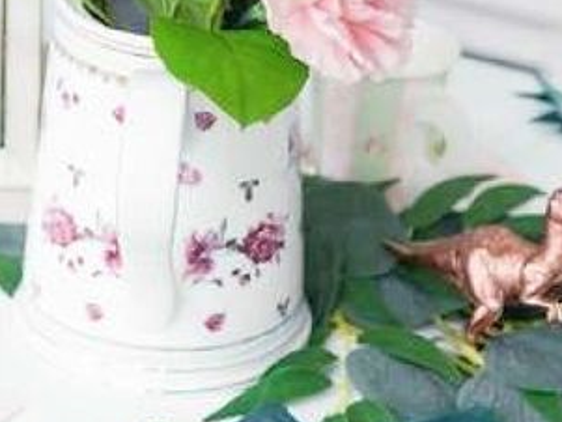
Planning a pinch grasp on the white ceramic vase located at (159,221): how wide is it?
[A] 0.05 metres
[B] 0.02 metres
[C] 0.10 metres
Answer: C
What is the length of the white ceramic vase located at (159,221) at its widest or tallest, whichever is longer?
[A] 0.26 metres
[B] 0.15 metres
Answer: B
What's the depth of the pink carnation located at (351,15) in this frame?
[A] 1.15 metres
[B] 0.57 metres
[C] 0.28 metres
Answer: A
